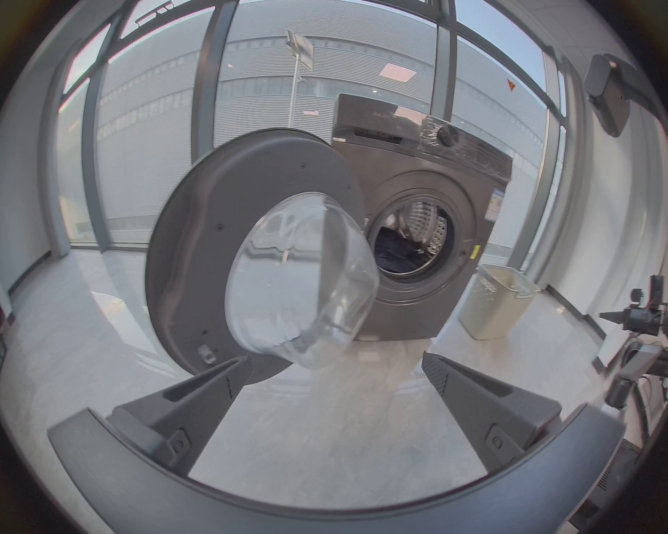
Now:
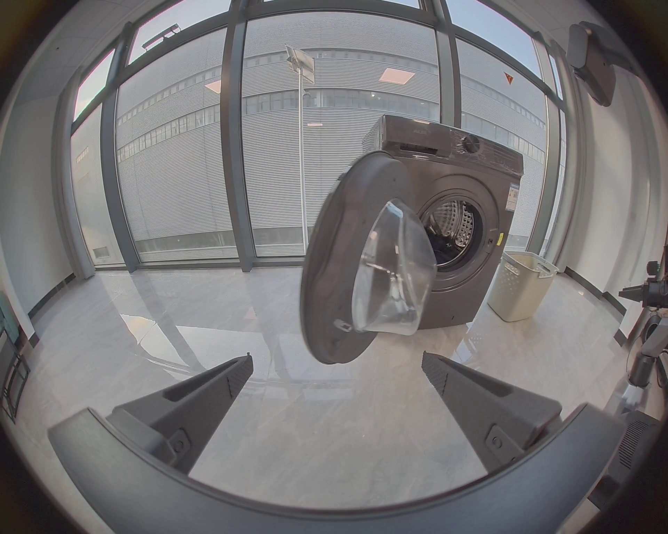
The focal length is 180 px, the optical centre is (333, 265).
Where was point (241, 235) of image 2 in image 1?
hidden
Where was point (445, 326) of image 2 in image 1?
[405, 340]
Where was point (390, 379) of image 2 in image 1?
[331, 394]
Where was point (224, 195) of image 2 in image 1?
hidden
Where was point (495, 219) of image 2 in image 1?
[471, 229]
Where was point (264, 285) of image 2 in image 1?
hidden
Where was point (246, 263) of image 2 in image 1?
hidden
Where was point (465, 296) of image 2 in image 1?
[429, 310]
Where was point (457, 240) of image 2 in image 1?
[429, 247]
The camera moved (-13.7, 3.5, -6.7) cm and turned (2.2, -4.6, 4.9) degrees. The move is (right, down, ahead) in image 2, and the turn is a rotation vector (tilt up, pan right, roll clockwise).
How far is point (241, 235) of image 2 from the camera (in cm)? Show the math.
Same point in image 1: hidden, so can't triangulate
Estimated depth ≈ 118.3 cm
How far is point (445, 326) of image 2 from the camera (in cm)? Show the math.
Same point in image 1: (405, 340)
Lens distortion: too large to triangulate
Estimated depth ≈ 78.8 cm
